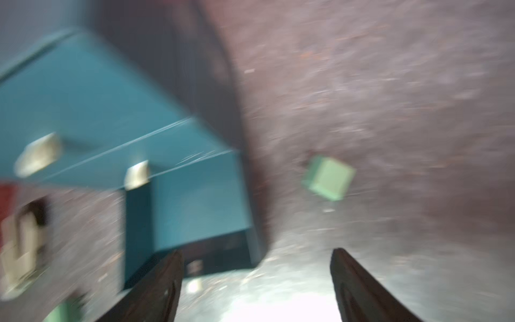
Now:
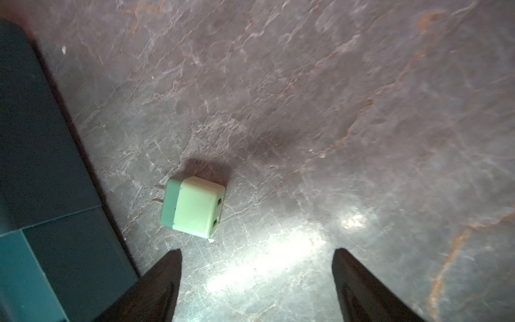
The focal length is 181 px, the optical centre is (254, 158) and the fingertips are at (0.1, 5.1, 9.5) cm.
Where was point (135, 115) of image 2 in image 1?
[288, 114]
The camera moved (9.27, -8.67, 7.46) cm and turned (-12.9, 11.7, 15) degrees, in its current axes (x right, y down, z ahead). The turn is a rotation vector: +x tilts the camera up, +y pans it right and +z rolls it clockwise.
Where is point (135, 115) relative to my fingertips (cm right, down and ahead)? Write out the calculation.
Match in image 1: (288, 114)
Lens distortion: small
Without the rotation = (288, 114) rotated by (12.9, -11.7, -15) degrees = (233, 65)
Parallax in x = 233 − 135 = 98 px
Pixels from centre = 233 − 254 = -21 px
Depth = (focal length × move right − pixels from centre × move ahead) / parallax = (181 × 9.27 − (-21) × 7.46) / 98 = (1677.87 − (-156.66)) / 98 = 1834.53 / 98 = 18.7 cm
Right of the camera ≈ -12.3 cm
Down from the camera ≈ -4.1 cm
From the fingertips = (right, down, depth) − fingertips = (-12.3, -4.1, 18.7) − (0.1, 5.1, 9.5) = (-12.4, -9.2, 9.2) cm
Would the fingertips close on that exact spot? no
